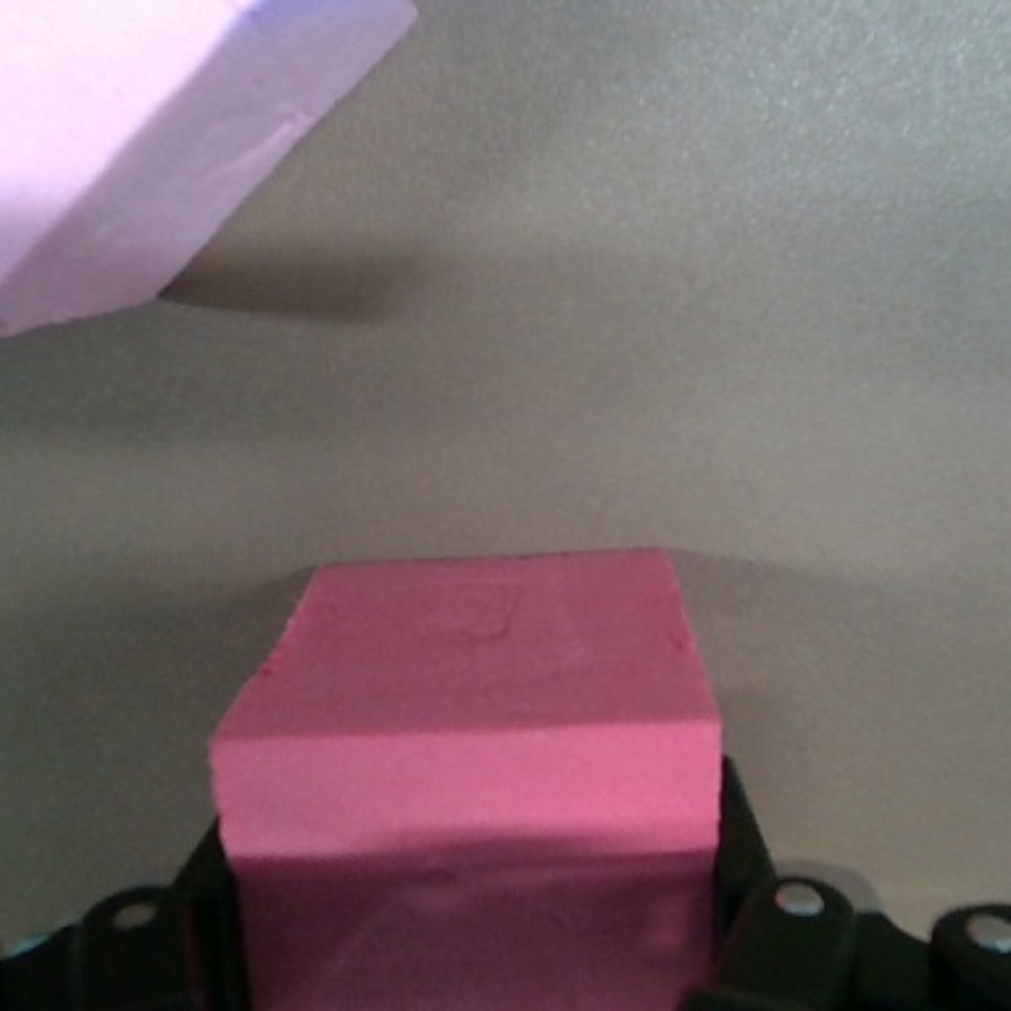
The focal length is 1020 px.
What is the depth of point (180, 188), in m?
0.127
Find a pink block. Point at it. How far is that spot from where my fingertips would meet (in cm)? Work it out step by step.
Where the fingertips would meet: pixel (494, 796), depth ≈ 16.4 cm
Pink block: pixel (464, 764), depth ≈ 11.5 cm
Ahead = object depth - fingertip depth = 11.5 - 16.4 = -4.9 cm
Right of the fingertips ≈ 0.0 cm
Down from the fingertips ≈ -2.1 cm
Total distance = √(ahead² + right² + down²) = √((-4.9)² + 0.0² + (-2.1)²) = 5.3 cm
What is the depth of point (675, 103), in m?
0.157
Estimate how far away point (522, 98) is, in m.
0.157
